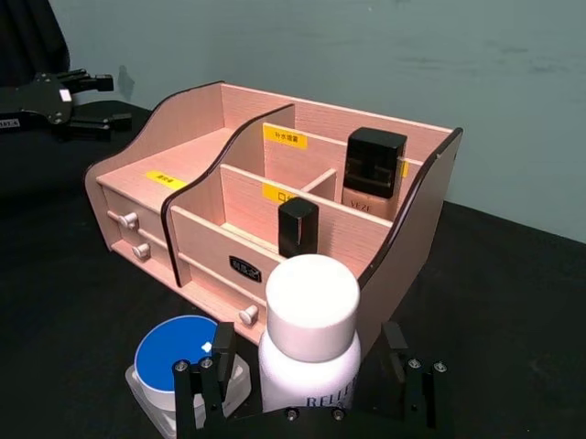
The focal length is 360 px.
### depth from camera for point (342, 242)
264 mm

### distance from camera to point (517, 333)?
287 mm

### Which is the more faraway one, point (207, 51) or point (245, 117)?
Point (207, 51)

